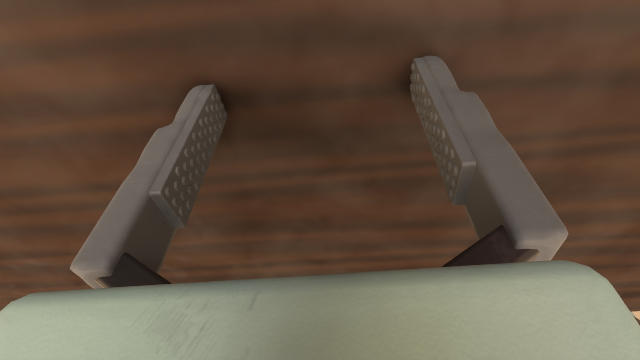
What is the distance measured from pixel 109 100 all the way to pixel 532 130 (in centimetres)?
18.5

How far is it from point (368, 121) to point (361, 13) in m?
0.04

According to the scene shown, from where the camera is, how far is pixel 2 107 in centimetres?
13.6

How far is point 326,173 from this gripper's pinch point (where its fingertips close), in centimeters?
4.9

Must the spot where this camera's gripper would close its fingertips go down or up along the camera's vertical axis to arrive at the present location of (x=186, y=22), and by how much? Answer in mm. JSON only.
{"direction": "up", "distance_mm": 17}

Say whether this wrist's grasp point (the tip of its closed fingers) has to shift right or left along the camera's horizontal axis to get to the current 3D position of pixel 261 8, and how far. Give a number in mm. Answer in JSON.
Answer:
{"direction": "left", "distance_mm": 17}

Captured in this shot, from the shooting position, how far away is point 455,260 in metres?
0.06

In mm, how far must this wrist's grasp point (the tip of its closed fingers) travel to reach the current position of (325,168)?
45

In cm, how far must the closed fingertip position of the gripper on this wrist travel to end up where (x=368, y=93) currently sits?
2.3

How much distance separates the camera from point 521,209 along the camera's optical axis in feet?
0.21

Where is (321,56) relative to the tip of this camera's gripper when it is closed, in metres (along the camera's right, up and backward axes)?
(0.003, 0.009, 0.011)

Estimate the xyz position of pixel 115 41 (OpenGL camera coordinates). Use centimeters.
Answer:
(-7.4, 5.0, -11.5)

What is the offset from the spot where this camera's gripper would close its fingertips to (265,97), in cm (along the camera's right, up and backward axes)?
(-2.0, -0.3, -0.2)

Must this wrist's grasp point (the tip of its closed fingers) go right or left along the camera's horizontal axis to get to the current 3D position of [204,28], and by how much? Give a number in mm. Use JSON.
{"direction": "left", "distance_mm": 38}

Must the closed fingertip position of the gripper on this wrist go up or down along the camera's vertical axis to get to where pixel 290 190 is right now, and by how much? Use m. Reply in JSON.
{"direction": "down", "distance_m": 0.043}

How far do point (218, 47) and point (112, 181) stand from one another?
0.10 m

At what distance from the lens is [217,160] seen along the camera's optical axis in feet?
0.52

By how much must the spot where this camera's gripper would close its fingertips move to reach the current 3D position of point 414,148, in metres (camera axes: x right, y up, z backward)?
(0.048, -0.023, -0.022)

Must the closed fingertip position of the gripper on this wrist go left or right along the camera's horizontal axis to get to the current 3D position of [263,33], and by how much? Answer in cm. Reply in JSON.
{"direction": "left", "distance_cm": 1.8}

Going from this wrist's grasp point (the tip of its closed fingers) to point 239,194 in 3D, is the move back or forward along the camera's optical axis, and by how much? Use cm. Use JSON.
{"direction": "forward", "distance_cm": 4.6}
